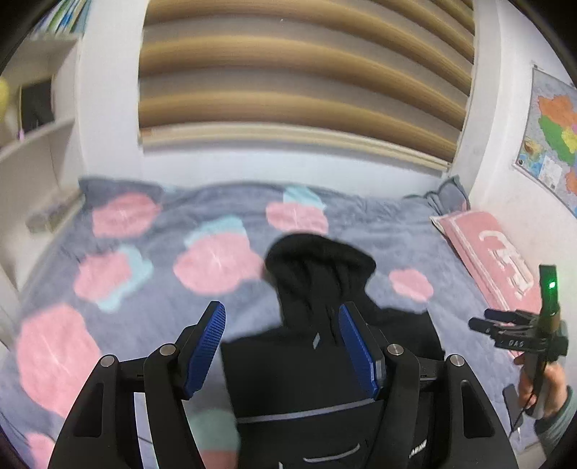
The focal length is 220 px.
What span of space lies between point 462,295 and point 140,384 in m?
0.84

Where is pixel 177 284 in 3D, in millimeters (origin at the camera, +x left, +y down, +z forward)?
(250, 89, 483)

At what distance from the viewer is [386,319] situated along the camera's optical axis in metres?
0.47

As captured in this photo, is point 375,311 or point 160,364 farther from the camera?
point 375,311

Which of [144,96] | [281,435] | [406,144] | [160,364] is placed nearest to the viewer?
[160,364]

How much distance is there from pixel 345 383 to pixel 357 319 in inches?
13.78

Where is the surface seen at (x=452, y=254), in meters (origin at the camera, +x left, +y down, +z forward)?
(-0.685, 0.034, 0.718)

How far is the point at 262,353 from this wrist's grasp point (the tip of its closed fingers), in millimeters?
305

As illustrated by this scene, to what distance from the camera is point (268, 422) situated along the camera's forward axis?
0.28 meters

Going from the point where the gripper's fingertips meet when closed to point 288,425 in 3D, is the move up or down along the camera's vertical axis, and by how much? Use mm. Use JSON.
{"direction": "down", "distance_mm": 258}

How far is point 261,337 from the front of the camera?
406 mm

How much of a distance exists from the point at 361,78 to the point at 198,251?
0.78m

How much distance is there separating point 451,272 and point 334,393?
2.059 ft

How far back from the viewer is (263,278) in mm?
541

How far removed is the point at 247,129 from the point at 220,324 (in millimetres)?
716

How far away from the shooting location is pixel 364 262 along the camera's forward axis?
0.56 meters

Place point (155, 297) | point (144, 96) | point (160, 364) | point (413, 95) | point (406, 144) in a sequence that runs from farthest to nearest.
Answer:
point (406, 144), point (413, 95), point (144, 96), point (155, 297), point (160, 364)

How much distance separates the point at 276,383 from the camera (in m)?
0.34

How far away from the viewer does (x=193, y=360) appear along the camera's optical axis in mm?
70

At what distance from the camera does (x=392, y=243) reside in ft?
2.39

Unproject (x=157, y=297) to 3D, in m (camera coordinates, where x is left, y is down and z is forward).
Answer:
(0.290, 0.116, 0.445)

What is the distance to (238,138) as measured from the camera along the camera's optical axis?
2.275 ft

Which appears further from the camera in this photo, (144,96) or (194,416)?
(144,96)

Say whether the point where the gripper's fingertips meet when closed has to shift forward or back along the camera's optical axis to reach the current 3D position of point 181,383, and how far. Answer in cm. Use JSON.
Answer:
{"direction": "back", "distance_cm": 7.1}

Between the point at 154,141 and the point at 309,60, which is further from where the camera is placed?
the point at 154,141

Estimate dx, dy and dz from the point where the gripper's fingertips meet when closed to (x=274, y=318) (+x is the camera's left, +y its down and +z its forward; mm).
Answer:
(18, 119, 330)

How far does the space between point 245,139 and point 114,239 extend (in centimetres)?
55.4
